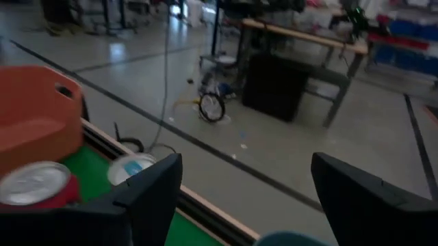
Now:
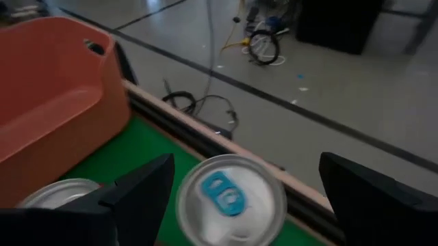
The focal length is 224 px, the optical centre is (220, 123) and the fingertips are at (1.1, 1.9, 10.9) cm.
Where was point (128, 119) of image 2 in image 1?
[78, 145]
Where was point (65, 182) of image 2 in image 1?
[43, 163]
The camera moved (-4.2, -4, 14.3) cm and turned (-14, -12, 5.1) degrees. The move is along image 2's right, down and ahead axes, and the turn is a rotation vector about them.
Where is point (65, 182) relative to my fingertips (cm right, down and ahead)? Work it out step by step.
Match in image 1: (43, 163)
Lens distortion: small
Without the rotation = (43, 163) rotated by (14, 12, -5.1) degrees = (113, 118)
Shift in y = 118 - 182 = -64 px
Pixels from centre = 118 - 123 = -5 px
Depth = (focal length · move down - pixels from centre · move ahead) / shift = (224 · (-4) - (-5) · 14.3) / (-64) = (-896 - (-71.5)) / (-64) = -824.5 / (-64) = 12.9 cm
Right of the camera ≈ -9.1 cm
Down from the camera ≈ 3.5 cm
Offset = (right, down, depth) - fingertips = (-9.1, 3.5, 12.9) - (1.1, 1.9, 10.9) = (-10.2, 1.6, 2.0) cm
Between the fingers? no
